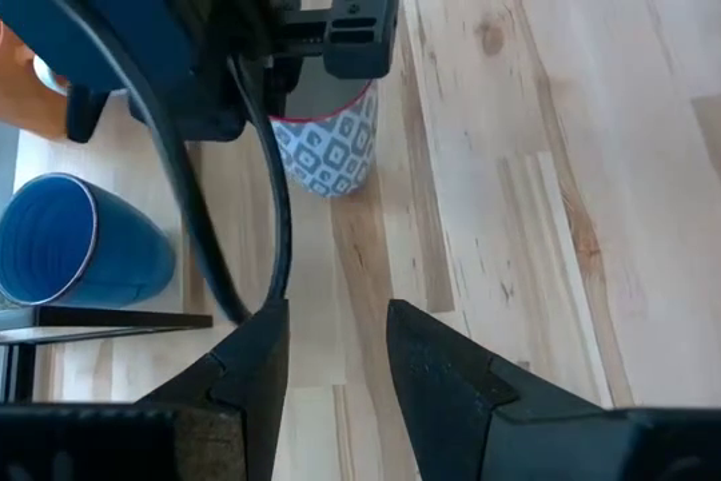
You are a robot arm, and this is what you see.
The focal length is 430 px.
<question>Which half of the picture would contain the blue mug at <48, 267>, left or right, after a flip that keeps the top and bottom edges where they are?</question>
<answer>right</answer>
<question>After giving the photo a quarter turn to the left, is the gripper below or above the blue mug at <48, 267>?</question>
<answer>above</answer>
